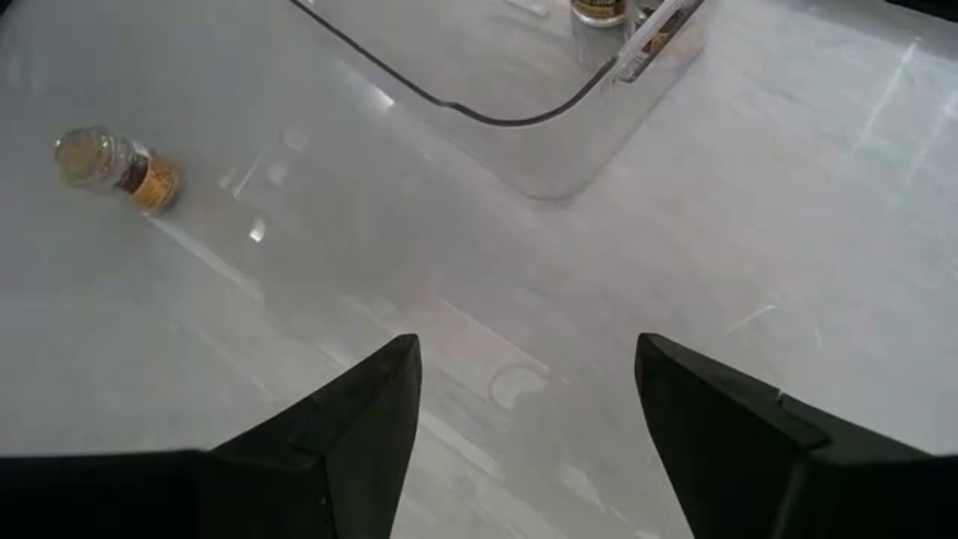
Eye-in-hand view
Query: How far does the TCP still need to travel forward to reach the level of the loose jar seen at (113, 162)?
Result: 198 millimeters.
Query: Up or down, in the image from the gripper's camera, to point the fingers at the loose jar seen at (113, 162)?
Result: Up.
